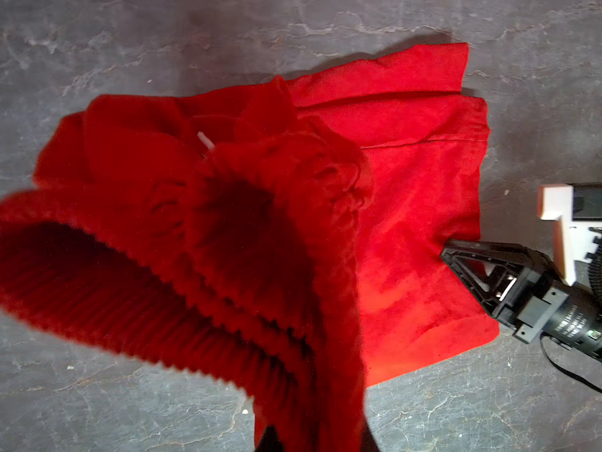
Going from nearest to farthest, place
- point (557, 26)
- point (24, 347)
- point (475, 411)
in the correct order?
point (24, 347)
point (557, 26)
point (475, 411)

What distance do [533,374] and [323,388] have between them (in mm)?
511

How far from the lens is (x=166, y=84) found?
0.247 meters

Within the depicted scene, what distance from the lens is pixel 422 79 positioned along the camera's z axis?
0.887 feet

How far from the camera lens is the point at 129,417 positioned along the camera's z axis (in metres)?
0.296

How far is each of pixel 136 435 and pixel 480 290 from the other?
0.414 m

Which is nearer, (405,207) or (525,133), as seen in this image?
(405,207)

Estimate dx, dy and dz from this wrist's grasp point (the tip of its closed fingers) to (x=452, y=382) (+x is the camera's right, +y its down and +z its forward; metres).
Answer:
(0.217, 0.162, 0.263)

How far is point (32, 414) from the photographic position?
0.280m

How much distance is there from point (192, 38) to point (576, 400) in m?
0.739

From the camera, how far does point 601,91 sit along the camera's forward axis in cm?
31.4

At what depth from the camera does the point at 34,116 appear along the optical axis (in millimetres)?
238

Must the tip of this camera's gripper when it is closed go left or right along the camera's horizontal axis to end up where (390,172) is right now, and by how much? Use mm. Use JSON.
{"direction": "right", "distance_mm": 95}

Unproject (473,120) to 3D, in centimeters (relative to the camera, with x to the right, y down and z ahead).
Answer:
(19.9, -11.3, 27.9)

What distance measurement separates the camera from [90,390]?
285 millimetres

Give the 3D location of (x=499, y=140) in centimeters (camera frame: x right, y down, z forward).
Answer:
(25.0, -10.1, 30.5)

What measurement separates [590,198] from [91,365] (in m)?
0.502

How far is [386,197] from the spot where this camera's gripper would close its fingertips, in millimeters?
219

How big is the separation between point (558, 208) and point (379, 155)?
0.170 metres

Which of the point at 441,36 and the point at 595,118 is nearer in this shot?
the point at 441,36

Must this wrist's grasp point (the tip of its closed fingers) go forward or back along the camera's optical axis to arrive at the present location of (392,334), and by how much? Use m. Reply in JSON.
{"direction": "forward", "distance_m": 0.198}

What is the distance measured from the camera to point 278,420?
0.065 meters

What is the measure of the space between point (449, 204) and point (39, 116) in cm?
41.6

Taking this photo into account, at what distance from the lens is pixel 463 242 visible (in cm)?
28.6

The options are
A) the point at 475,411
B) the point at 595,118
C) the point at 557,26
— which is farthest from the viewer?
the point at 475,411

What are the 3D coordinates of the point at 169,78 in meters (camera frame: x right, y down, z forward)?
(-0.122, -0.130, 0.246)

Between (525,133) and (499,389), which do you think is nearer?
(525,133)
